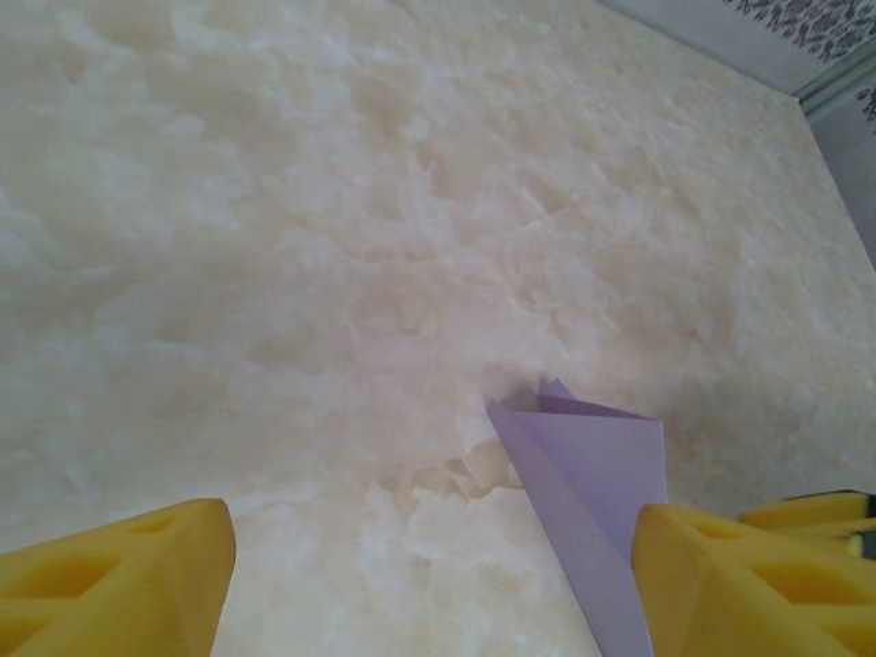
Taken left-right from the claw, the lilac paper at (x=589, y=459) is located 2.8 in to the right.
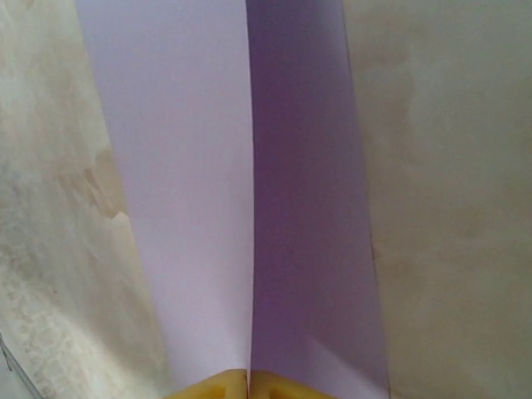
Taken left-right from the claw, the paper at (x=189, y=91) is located 0.5 in to the left.
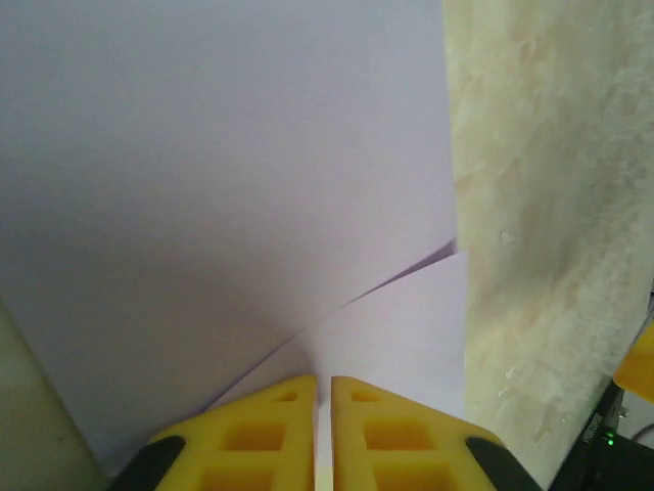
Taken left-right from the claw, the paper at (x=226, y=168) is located 0.7 in to the left.
